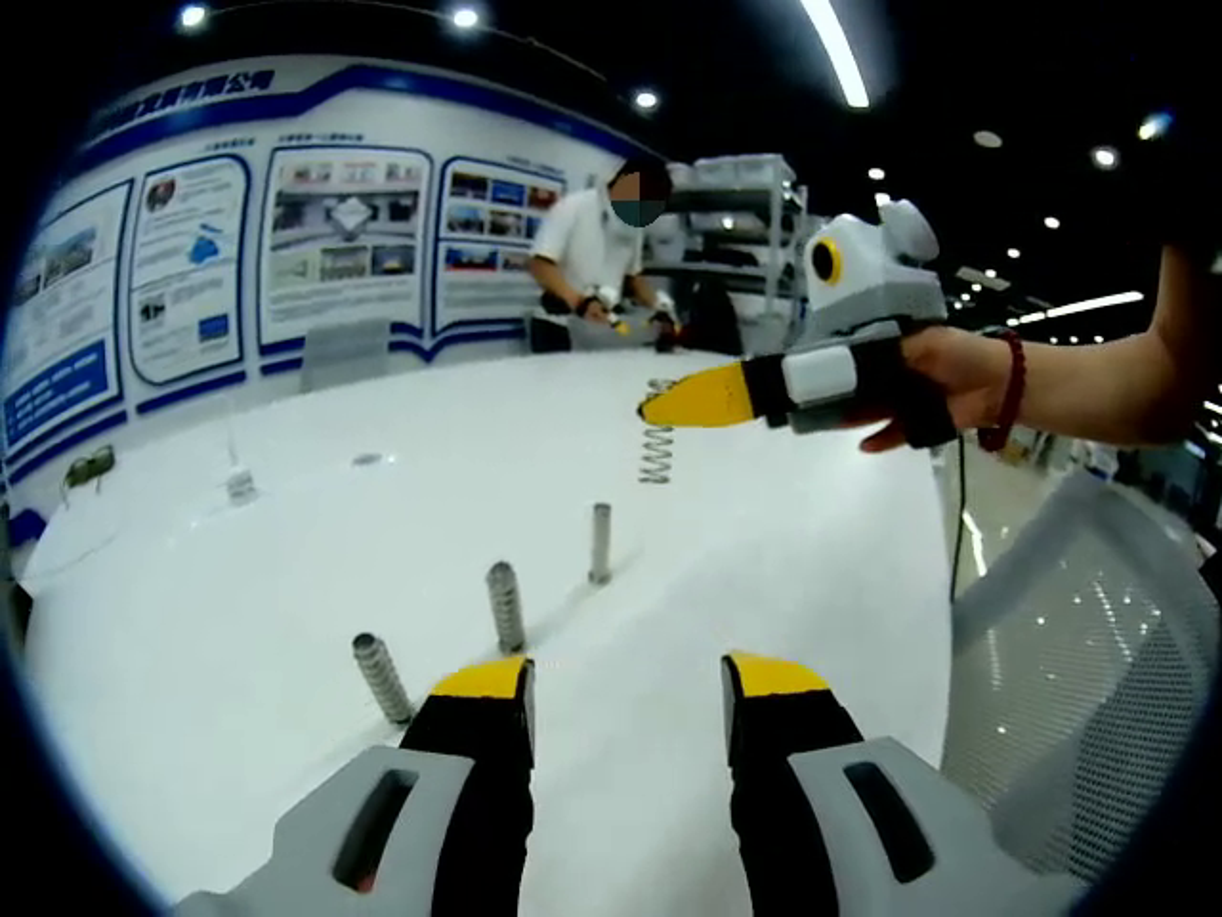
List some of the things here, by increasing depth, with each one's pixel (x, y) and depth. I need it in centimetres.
1. metal rod: [371, 654], 12.9 cm
2. metal rod: [503, 589], 19.1 cm
3. metal rod: [600, 574], 27.1 cm
4. gray mesh chair: [358, 350], 138.8 cm
5. information poster: [342, 226], 140.3 cm
6. information poster: [491, 214], 205.4 cm
7. metal storage shelf: [758, 201], 208.0 cm

